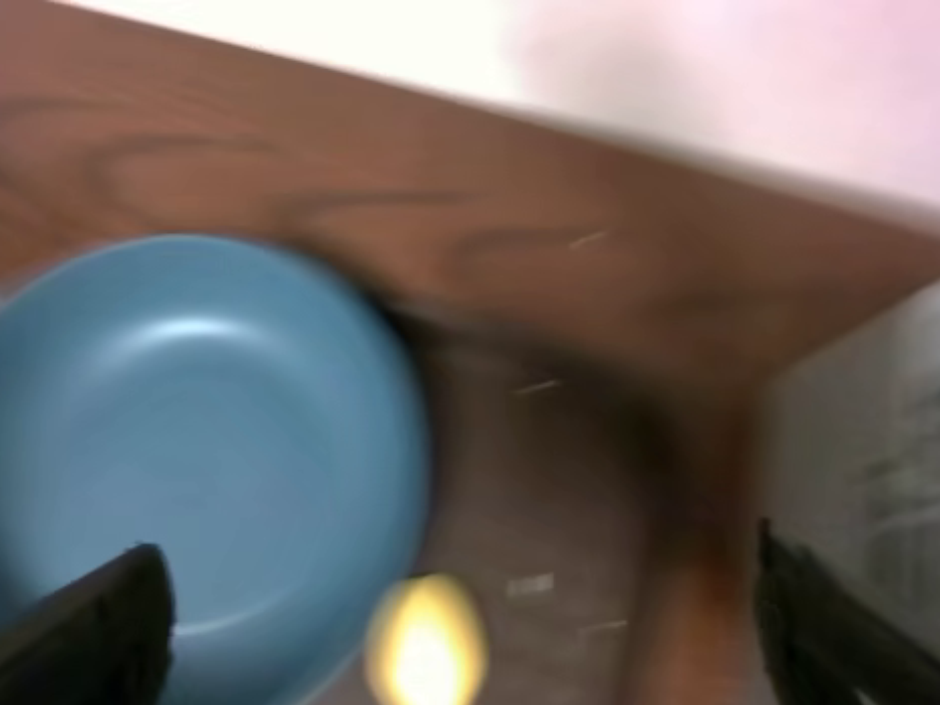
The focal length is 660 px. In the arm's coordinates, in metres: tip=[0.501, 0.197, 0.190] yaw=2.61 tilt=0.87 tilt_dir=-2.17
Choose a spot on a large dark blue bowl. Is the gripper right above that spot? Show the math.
Large dark blue bowl: at (172, 405)
Spot straight below the gripper: (415, 639)
Gap right in the image ~ -0.114 m
Gap up in the image ~ 0.098 m
Image right, in the arm's axes = (cos(yaw), sin(yaw)) = (cos(2.61), sin(2.61)) = (-0.862, 0.507)
Image up, in the arm's axes = (-sin(yaw), cos(yaw)) = (-0.507, -0.862)
Move = gap right * image right + gap up * image up = -0.114 * (-0.862, 0.507) + 0.098 * (-0.507, -0.862) = (0.049, -0.142) m
Goal = tip + move = (0.501, 0.197) + (0.049, -0.142) = (0.550, 0.055) m
Distance to move = sqrt(0.049**2 + (-0.142)**2) = 0.150 m
Lined up (within 0.02 m)? 0.150 >= 0.02, so no
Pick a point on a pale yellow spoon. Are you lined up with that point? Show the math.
Pale yellow spoon: at (427, 651)
Spot straight below the gripper: (415, 639)
Gap right in the image ~ 0.005 m
Gap up in the image ~ -0.005 m
Image right, in the arm's axes = (cos(yaw), sin(yaw)) = (cos(2.61), sin(2.61)) = (-0.862, 0.507)
Image up, in the arm's axes = (-sin(yaw), cos(yaw)) = (-0.507, -0.862)
Move = gap right * image right + gap up * image up = 0.005 * (-0.862, 0.507) + (-0.005) * (-0.507, -0.862) = (-0.002, 0.007) m
Goal = tip + move = (0.501, 0.197) + (-0.002, 0.007) = (0.499, 0.204) m
Distance to move = sqrt((-0.002)**2 + 0.007**2) = 0.007 m
Lined up (within 0.02 m)? 0.007 < 0.02, so yes
